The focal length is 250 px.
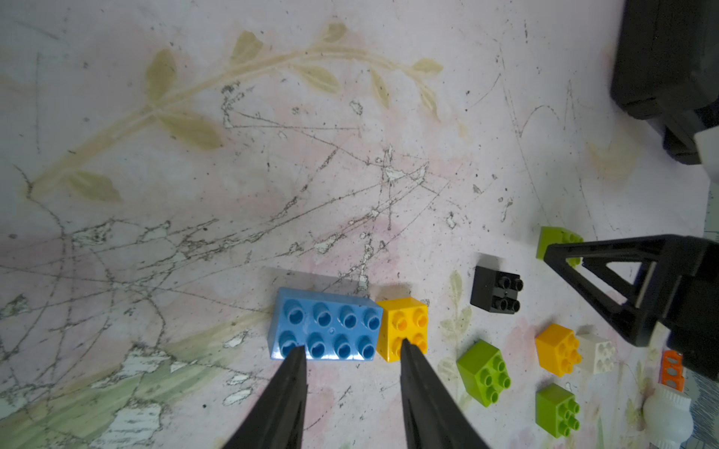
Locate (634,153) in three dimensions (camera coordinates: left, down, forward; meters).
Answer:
(-0.365, -0.079, 0.327)

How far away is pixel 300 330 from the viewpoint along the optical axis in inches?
5.40

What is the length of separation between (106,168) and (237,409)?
0.14 metres

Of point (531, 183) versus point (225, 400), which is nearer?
point (225, 400)

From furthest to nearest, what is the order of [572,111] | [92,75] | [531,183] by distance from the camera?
[572,111]
[531,183]
[92,75]

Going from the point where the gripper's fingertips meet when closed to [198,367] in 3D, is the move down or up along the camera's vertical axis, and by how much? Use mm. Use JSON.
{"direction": "down", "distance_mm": 24}

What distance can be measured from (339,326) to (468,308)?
0.411 feet

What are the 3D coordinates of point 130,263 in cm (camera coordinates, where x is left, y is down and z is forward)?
(10.9, 2.1, 12.3)

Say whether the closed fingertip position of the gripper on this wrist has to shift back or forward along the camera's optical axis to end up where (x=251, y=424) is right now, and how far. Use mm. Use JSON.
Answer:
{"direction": "back", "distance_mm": 34}

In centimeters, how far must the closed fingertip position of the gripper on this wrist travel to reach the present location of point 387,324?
7.0

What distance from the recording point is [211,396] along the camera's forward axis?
138 millimetres

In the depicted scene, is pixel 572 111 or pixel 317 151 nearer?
pixel 317 151

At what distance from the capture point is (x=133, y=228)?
123mm

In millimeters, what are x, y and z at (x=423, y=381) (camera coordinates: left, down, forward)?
(-20, 45, 74)

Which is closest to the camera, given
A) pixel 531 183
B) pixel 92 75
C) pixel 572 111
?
pixel 92 75

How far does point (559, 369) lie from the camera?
238 mm

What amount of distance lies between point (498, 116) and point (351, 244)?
17.3cm

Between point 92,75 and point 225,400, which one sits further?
point 225,400

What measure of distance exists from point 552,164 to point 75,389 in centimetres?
38.2

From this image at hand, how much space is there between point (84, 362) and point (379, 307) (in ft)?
0.48

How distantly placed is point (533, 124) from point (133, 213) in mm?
317

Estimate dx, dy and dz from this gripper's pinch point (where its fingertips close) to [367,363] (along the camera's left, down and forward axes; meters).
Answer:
(-0.010, 0.044, 0.081)

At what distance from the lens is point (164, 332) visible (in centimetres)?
12.9

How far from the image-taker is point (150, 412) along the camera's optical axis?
5.01 inches

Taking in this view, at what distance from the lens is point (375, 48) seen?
17.3cm

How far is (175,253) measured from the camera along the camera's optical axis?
5.11 inches

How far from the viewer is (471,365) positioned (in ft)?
0.66
